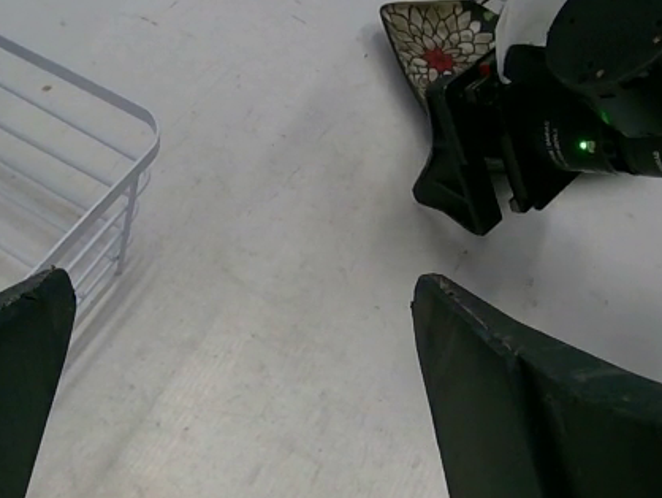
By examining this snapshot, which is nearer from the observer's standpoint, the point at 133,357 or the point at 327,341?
the point at 133,357

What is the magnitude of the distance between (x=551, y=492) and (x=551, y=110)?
302mm

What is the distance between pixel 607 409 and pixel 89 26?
510 millimetres

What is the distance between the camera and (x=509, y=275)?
1.490 feet

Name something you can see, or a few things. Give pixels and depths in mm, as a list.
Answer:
- rack [5, 156]: 399 mm

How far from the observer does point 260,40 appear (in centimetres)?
52.2

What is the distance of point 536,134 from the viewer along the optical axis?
0.359 m

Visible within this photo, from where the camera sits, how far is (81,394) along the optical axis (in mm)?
336

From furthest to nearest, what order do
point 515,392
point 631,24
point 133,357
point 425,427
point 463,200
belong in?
point 463,200
point 425,427
point 133,357
point 631,24
point 515,392

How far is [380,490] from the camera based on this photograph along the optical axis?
0.354m

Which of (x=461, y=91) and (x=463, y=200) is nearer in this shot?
(x=461, y=91)

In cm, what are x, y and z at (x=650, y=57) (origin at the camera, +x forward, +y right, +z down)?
(24.2, 11.9, -7.2)

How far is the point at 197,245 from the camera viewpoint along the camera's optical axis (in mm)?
403

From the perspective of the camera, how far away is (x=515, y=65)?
1.150ft

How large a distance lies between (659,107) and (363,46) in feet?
1.068

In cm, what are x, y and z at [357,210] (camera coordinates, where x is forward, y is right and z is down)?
(45.1, 1.8, -2.8)

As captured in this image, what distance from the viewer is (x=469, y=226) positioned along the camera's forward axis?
415mm

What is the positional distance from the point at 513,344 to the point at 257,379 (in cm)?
28.3
